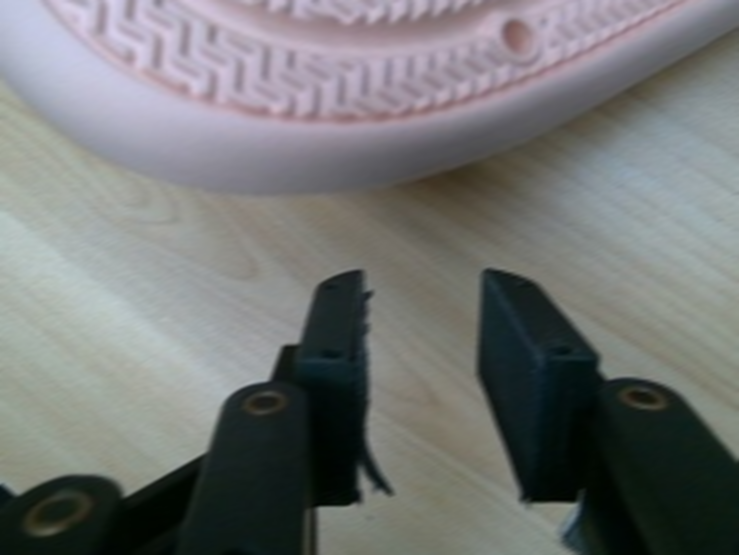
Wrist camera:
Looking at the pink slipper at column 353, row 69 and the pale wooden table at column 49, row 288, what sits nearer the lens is the pink slipper.
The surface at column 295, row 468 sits 6.1 centimeters from the camera.
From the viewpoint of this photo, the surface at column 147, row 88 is 9.2 centimeters away.
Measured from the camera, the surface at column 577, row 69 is 11.4 centimeters away.
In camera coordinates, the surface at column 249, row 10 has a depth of 9.6 centimeters.
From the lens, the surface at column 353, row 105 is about 9.8 centimeters away.
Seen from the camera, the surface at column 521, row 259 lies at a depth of 18.7 centimeters.
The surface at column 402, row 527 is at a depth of 18.6 centimeters.
